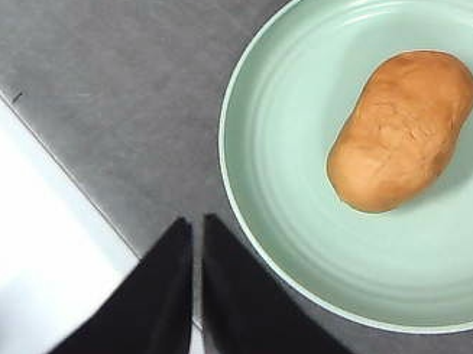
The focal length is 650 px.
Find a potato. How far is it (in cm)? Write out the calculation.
Pixel: (399, 135)
Endpoints: (361, 209), (444, 54)
Size in the image = √((444 - 361)² + (209 - 54)²) = 176 px
True size ≈ 8.8 cm
Distance = focal length × true size / size in the image = 650 × 8.8 / 176 = 32.5 cm
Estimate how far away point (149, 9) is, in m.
0.45
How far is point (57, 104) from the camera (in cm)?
44.3
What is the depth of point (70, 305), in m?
0.39
